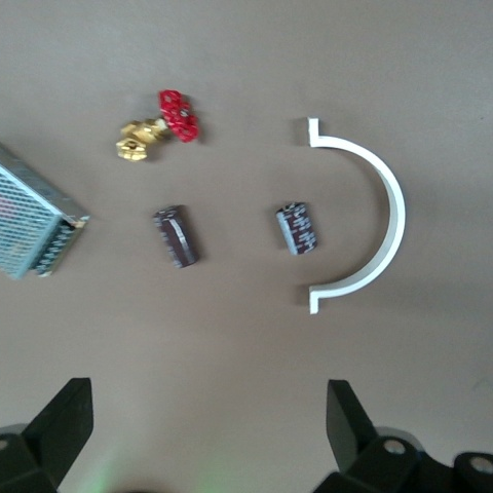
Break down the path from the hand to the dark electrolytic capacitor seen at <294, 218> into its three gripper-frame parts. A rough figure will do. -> 7 centimeters to the right; 7 centimeters up; 24 centimeters forward
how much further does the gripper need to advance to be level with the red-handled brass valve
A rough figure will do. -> 20 centimeters
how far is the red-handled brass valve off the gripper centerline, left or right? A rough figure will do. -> 4 centimeters to the left
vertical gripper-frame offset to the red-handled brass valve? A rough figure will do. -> 16 centimeters up
